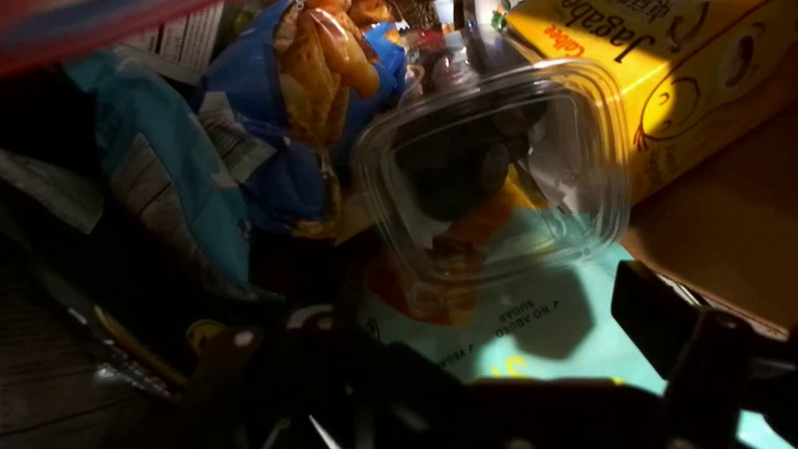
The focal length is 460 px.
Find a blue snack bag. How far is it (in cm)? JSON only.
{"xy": [297, 85], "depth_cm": 22.9}
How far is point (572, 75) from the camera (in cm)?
19.7
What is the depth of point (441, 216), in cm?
27.7
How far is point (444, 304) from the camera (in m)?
0.273
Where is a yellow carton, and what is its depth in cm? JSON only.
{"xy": [699, 57], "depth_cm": 22.3}
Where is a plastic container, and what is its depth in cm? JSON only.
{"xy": [489, 166], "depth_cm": 26.7}
